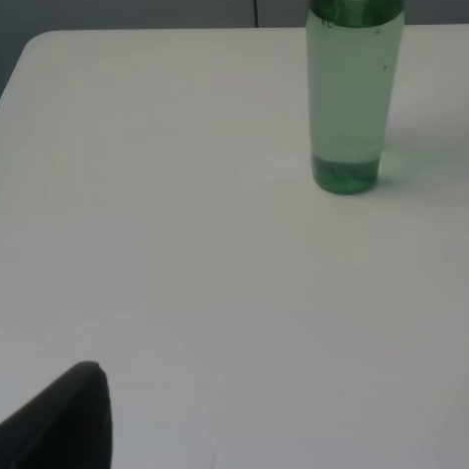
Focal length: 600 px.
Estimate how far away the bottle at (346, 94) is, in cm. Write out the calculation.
Real span ≈ 5.6 cm
Endpoints: (308, 94), (391, 94)
Span in the image = 391 − 308 = 83 px
Depth = focal length × real span ÷ span in the image = 600 × 5.6 ÷ 83 = 40.5 cm
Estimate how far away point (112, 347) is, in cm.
40.3
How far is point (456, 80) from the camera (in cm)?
57.4
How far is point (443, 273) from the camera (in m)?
0.431
